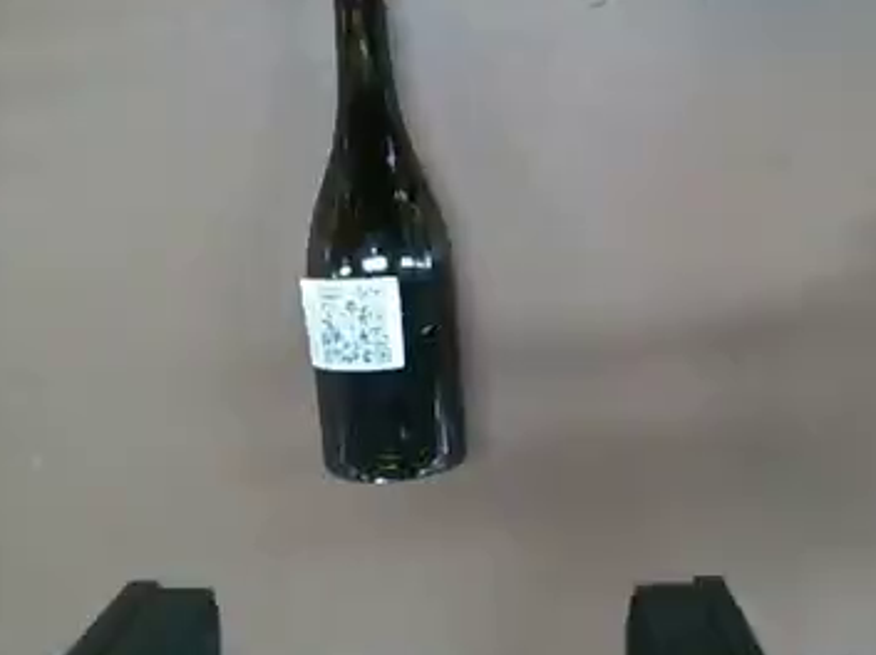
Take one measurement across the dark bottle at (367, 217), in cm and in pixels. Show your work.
Actual span ~ 7.1 cm
Edge pixels: (313, 222), (440, 212)
Apparent span = sqrt((440 - 313)**2 + (222 - 212)**2) = 127 px
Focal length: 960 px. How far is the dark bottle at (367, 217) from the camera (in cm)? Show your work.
Depth = focal length * actual span / apparent span = 960 * 7.1 / 127 = 53.7 cm
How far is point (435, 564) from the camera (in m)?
0.633
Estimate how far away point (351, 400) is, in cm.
52.9
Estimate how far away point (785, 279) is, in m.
0.602
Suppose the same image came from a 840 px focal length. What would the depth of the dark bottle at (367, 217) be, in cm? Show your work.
Depth = focal length * actual span / apparent span = 840 * 7.1 / 127 = 47.0 cm
